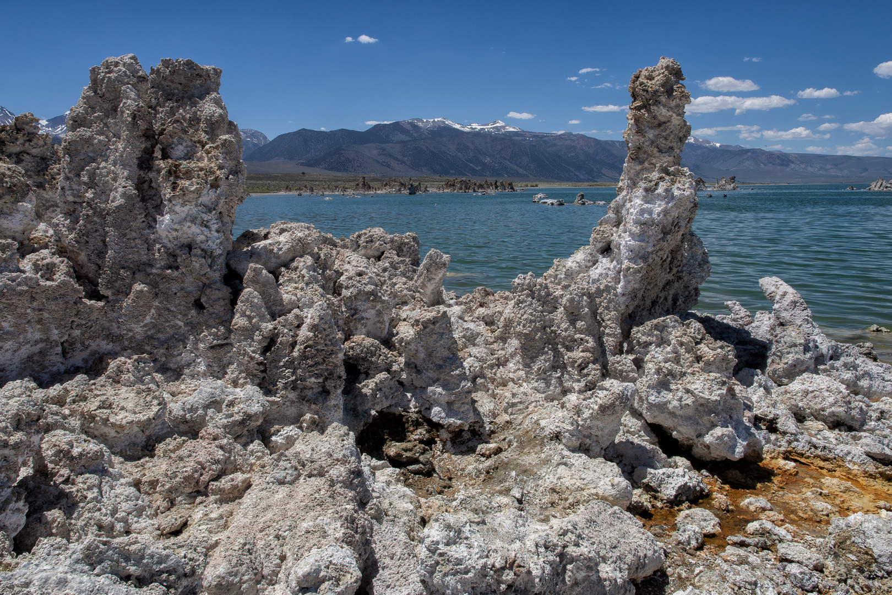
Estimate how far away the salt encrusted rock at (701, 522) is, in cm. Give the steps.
Endpoints: (676, 518), (721, 530)
Physical span ≈ 30.4 cm
Span in pixels = sqrt((721 - 676)^2 + (530 - 518)^2) = 47 px
Focal length ≈ 500 px
Depth = focal length * physical span / span in pixels = 500 * 30.4 / 47 = 323.4 cm
